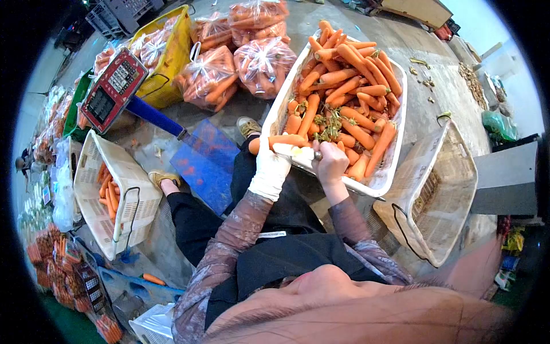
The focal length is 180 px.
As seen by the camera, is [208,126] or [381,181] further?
[208,126]

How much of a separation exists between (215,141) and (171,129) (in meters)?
0.23

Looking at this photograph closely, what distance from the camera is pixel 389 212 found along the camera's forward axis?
0.67 metres

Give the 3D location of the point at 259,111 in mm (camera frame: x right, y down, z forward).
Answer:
(-113, -355, 893)

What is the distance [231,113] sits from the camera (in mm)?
875

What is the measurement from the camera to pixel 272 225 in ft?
1.41

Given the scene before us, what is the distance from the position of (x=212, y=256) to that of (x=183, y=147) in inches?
26.19

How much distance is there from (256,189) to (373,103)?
58.3 cm

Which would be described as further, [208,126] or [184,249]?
[208,126]

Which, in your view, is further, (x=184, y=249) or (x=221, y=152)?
(x=221, y=152)

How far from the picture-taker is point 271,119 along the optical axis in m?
0.52

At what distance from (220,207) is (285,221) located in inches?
17.51

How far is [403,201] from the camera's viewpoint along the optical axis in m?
0.58

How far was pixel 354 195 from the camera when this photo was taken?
2.712ft

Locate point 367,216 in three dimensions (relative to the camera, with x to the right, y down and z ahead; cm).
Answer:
(46.0, 20.5, 84.6)

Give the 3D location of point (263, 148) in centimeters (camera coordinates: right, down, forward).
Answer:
(-3.8, -6.7, 39.6)

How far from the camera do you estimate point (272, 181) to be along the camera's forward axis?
36.1cm

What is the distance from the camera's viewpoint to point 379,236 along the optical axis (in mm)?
867

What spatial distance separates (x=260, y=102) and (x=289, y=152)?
657 millimetres

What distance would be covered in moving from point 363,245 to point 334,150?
0.790 ft

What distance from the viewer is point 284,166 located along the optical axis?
37.9cm
